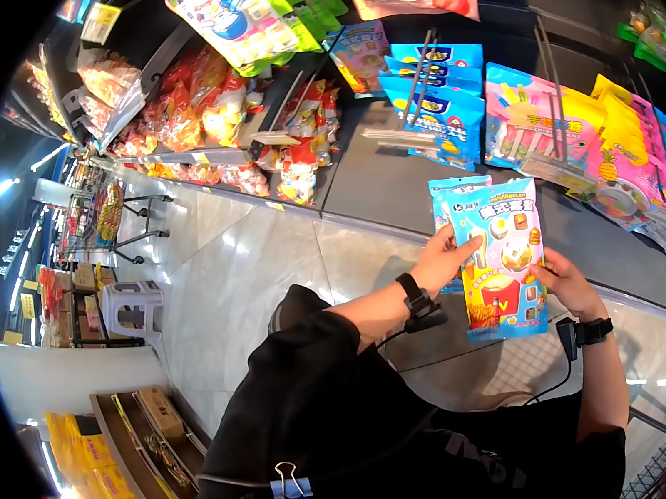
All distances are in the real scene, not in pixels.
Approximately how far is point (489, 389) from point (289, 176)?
2.856 ft

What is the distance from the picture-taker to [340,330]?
32.3cm

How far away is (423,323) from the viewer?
0.373 meters

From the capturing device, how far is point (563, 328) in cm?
25.3

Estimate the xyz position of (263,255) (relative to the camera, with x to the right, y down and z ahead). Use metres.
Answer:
(-0.307, 0.026, 1.090)

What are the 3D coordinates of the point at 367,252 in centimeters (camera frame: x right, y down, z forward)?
(11.6, 1.0, 85.2)

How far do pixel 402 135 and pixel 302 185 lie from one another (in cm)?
50.3

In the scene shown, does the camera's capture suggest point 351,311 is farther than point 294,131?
No

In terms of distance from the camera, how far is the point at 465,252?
345mm

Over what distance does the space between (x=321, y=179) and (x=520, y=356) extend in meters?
0.802

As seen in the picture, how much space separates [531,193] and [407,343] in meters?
0.585

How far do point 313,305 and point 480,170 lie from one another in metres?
0.490

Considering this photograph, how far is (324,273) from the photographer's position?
0.913 m

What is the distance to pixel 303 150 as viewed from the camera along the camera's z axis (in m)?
0.664

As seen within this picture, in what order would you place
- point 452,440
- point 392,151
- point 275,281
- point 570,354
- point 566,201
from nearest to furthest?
1. point 452,440
2. point 570,354
3. point 566,201
4. point 392,151
5. point 275,281

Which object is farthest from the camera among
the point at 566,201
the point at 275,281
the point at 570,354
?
the point at 275,281

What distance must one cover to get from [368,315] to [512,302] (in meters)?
0.246

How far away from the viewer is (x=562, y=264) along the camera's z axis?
272mm

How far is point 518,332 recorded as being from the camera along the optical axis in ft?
1.116

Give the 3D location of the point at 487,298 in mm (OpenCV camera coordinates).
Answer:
(251, 80, 357)

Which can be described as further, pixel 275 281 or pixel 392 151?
pixel 275 281

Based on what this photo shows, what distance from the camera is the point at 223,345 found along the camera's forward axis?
1203 mm

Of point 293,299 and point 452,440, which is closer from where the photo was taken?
point 452,440
